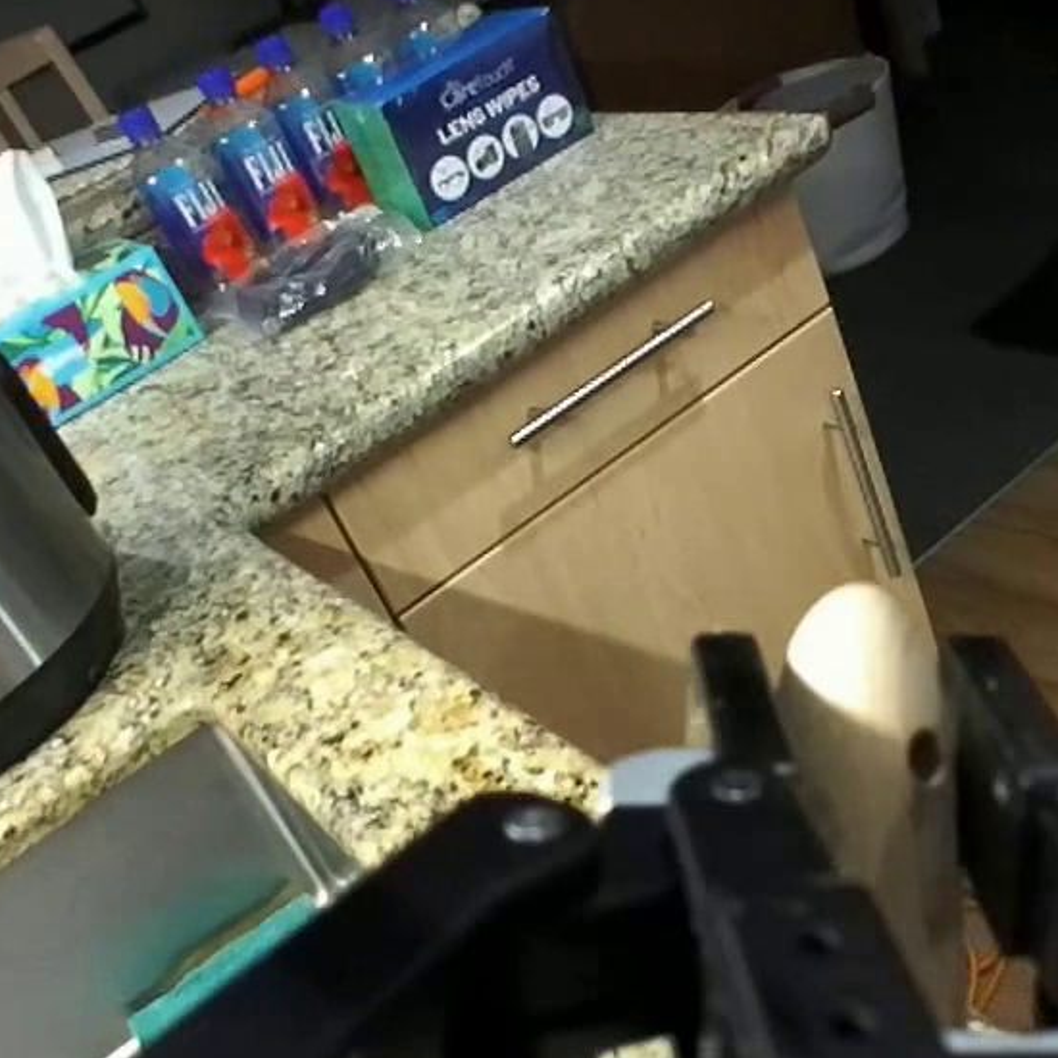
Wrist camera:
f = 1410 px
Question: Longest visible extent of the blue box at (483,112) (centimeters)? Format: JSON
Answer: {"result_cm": 20}

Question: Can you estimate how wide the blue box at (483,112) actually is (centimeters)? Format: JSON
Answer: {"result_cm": 12}

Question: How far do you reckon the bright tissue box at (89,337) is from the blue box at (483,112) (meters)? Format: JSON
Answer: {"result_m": 0.38}

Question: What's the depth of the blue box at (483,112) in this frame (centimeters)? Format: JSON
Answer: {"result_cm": 121}

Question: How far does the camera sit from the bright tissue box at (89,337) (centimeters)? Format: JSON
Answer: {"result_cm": 116}

